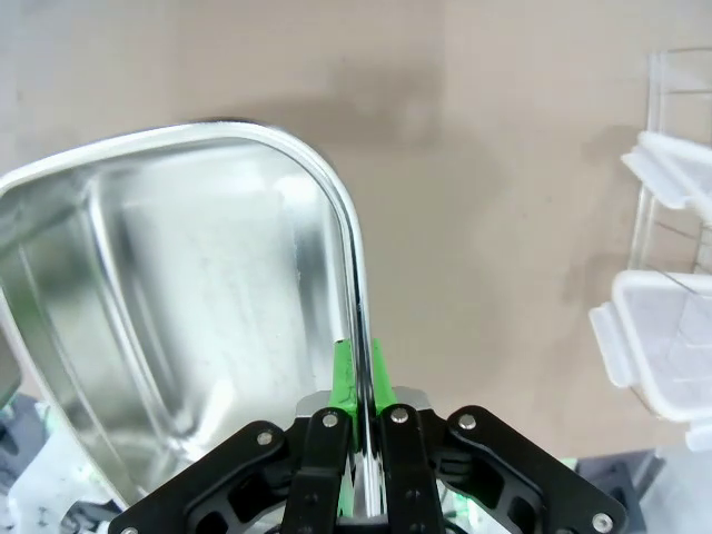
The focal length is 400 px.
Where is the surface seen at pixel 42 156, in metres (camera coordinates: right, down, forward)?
(-0.322, -0.122, 0.314)

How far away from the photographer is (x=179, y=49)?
0.275 m

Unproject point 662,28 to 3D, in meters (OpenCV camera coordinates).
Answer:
(0.270, -0.218, 0.231)

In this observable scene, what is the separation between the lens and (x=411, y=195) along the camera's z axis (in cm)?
30.9

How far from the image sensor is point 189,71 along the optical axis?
28.2 centimetres

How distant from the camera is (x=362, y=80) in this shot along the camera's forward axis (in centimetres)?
27.9

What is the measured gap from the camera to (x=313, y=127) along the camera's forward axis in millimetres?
295

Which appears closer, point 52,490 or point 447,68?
point 447,68

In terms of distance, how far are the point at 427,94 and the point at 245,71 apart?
14.2 cm

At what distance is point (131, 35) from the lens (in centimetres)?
27.0

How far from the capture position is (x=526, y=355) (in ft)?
1.161

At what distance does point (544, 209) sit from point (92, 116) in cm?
40.8

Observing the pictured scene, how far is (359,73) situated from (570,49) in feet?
0.559

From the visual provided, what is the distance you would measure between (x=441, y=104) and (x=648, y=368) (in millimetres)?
239

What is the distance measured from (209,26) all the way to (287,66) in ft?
0.255

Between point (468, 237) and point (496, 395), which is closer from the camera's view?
point (468, 237)

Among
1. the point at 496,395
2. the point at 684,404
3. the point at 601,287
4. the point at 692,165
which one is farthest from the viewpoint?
the point at 496,395

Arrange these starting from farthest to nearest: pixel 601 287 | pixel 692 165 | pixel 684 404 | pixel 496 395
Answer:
pixel 496 395
pixel 601 287
pixel 692 165
pixel 684 404

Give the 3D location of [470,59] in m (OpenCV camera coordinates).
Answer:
(0.085, -0.162, 0.267)

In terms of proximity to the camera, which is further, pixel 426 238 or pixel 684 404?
pixel 426 238

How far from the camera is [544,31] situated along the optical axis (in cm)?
25.1

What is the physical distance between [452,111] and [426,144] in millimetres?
32

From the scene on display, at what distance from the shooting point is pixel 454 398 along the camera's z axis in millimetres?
376
